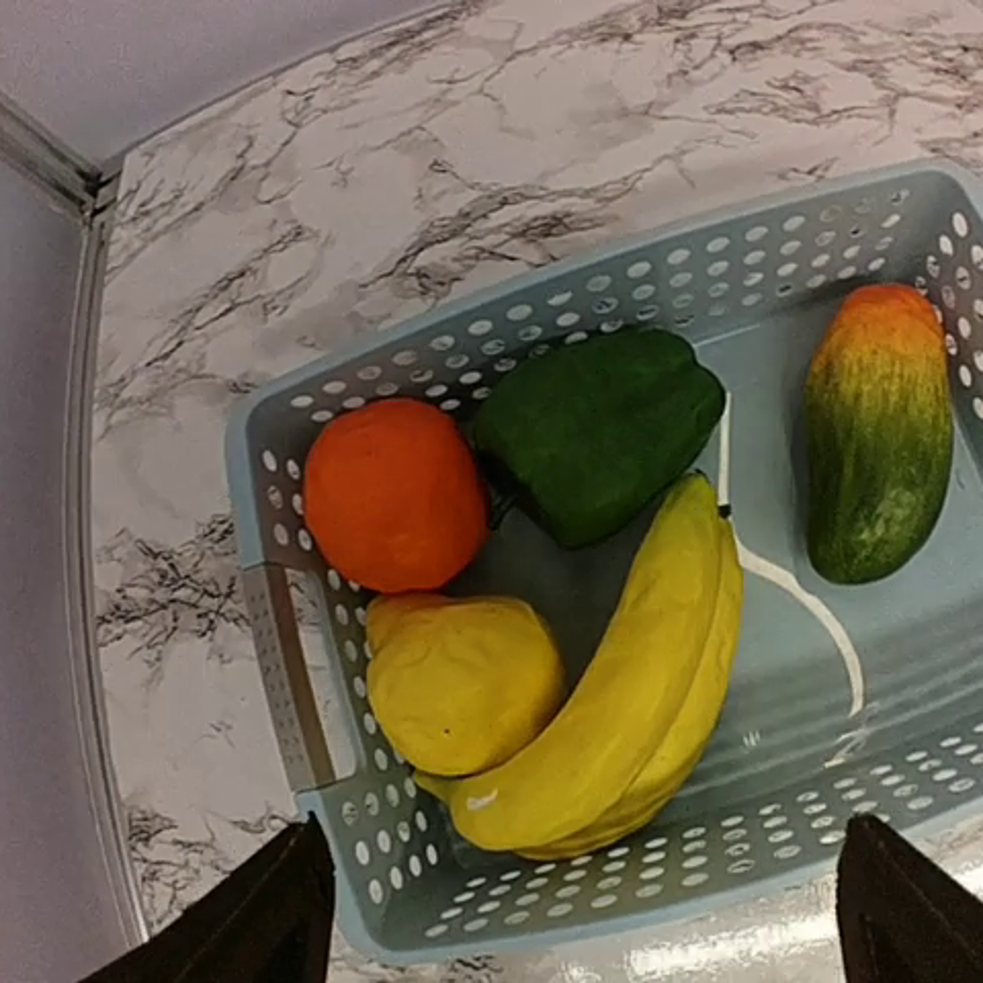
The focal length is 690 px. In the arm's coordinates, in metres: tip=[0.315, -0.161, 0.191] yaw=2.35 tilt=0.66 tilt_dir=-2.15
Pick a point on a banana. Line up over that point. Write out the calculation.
Banana: pixel (560, 783)
Where the gripper would land: (644, 753)
Offset right in the image ≈ -0.028 m
Offset up in the image ≈ -0.009 m
Image right, in the arm's axes = (cos(yaw), sin(yaw)) = (cos(2.35), sin(2.35)) = (-0.703, 0.711)
Image up, in the arm's axes = (-sin(yaw), cos(yaw)) = (-0.711, -0.703)
Move = offset right × image right + offset up × image up = -0.028 × (-0.703, 0.711) + (-0.009) × (-0.711, -0.703) = (0.026, -0.014) m
Target = tip + move = (0.315, -0.161) + (0.026, -0.014) = (0.341, -0.175) m
Distance to move = √(0.026² + (-0.014)²) = 0.030 m
Already lined up (within 0.02 m)? 0.030 ≥ 0.02, so no
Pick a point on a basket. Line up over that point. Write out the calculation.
Basket: pixel (916, 697)
Where the gripper would land: (644, 753)
Offset right in the image ≈ 0.107 m
Offset up in the image ≈ 0.007 m
Image right, in the arm's axes = (cos(yaw), sin(yaw)) = (cos(2.35), sin(2.35)) = (-0.703, 0.711)
Image up, in the arm's axes = (-sin(yaw), cos(yaw)) = (-0.711, -0.703)
Move = offset right × image right + offset up × image up = 0.107 × (-0.703, 0.711) + 0.007 × (-0.711, -0.703) = (-0.080, 0.071) m
Target = tip + move = (0.315, -0.161) + (-0.080, 0.071) = (0.235, -0.090) m
Distance to move = √((-0.080)² + 0.071²) = 0.107 m
Already lined up (within 0.02 m)? 0.107 ≥ 0.02, so no
